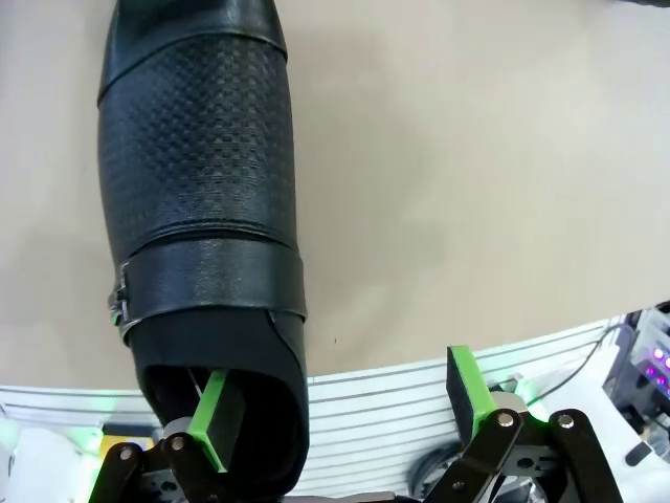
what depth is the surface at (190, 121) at 0.121 meters
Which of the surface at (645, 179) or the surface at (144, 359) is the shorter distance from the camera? The surface at (144, 359)
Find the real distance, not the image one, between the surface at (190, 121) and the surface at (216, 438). 0.106 meters
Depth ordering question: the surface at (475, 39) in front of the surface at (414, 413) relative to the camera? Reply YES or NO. YES
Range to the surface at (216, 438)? 0.103 meters
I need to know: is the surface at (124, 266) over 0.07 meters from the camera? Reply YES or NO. YES
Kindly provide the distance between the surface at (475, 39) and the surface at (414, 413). 0.466 meters
